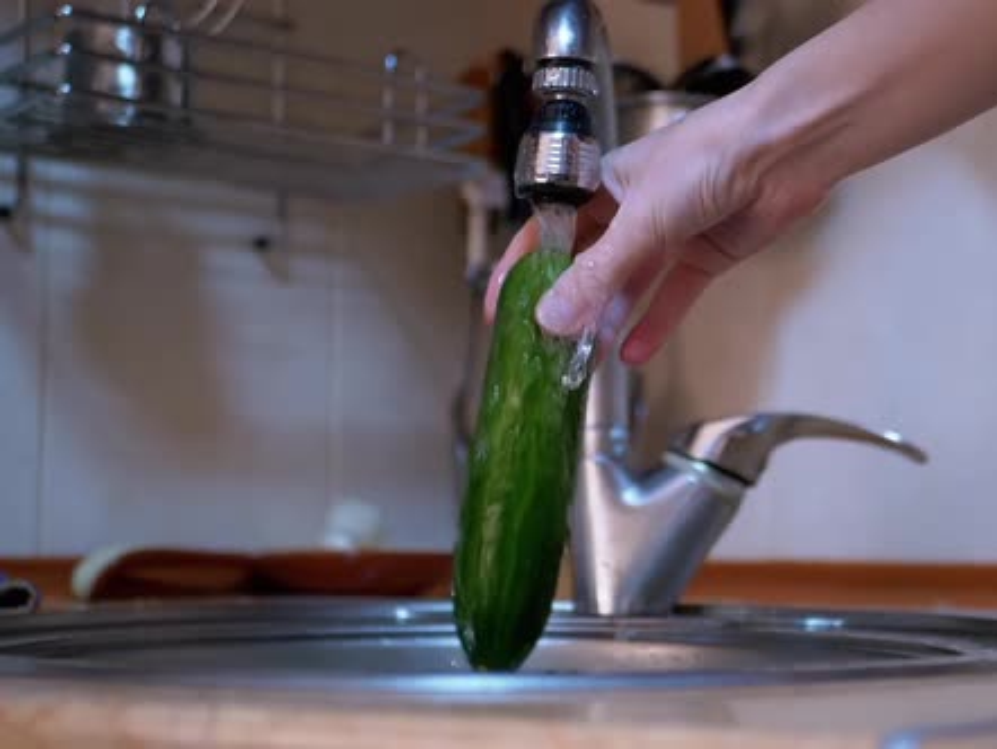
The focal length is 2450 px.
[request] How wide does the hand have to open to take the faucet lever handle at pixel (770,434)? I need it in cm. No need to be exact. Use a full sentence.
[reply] The physical width of the faucet lever handle at pixel (770,434) comes out to 4 cm.
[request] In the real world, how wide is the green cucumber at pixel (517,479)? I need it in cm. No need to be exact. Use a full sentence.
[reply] The green cucumber at pixel (517,479) is roughly 4 cm across.
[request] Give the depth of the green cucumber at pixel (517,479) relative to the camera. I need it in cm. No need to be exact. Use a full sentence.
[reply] Looking through the camera, the green cucumber at pixel (517,479) is about 102 cm away.
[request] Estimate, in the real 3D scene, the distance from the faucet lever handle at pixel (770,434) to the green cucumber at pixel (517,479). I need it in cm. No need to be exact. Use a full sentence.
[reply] The green cucumber at pixel (517,479) lies at a distance from the faucet lever handle at pixel (770,434) of about 37 cm.
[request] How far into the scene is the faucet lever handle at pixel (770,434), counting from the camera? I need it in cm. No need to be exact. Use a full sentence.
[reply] The estimated depth of the faucet lever handle at pixel (770,434) from the camera is 137 cm.
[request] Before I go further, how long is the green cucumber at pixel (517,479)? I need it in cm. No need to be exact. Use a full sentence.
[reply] The span of the green cucumber at pixel (517,479) along its longest direction is 18 cm.
